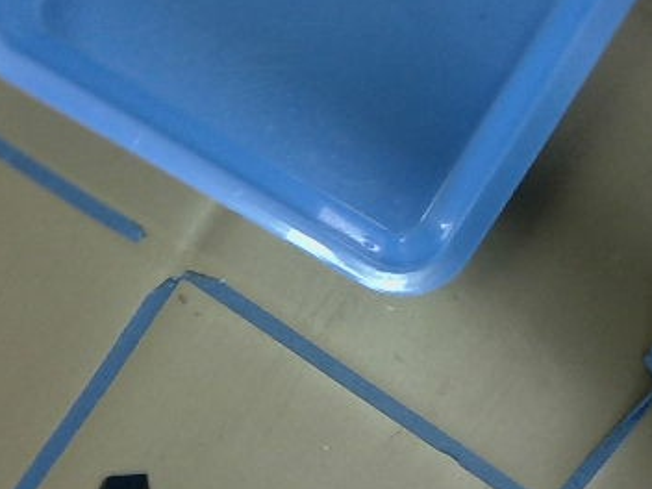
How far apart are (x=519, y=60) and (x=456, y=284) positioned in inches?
4.60

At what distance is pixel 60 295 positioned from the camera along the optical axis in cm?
45.4

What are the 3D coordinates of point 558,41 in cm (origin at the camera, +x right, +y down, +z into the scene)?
(10.7, -9.3, 38.7)

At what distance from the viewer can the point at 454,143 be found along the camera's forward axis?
1.372 feet

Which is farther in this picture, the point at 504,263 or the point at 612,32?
the point at 504,263

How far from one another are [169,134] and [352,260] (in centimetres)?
10.4

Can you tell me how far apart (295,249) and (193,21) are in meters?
0.12

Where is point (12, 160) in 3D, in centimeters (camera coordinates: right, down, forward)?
(-15.8, -4.3, 43.6)

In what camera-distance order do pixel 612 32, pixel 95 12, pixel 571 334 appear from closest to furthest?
pixel 612 32 → pixel 95 12 → pixel 571 334

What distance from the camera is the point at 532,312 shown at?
44.0 cm

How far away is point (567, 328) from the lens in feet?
1.45

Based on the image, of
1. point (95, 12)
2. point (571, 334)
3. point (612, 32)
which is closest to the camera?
point (612, 32)

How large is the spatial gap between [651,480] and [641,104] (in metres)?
0.20

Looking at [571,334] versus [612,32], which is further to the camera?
[571,334]

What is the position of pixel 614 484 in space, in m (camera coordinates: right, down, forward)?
(0.153, 0.127, 0.462)

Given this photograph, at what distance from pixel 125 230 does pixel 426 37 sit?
181 millimetres

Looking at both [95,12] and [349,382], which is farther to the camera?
[349,382]

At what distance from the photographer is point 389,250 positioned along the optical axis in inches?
16.36

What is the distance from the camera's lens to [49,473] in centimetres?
48.2

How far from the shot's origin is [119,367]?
1.518 feet

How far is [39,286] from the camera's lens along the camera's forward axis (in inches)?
17.85

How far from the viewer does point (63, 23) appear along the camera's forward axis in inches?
16.28

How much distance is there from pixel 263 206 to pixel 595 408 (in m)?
0.20
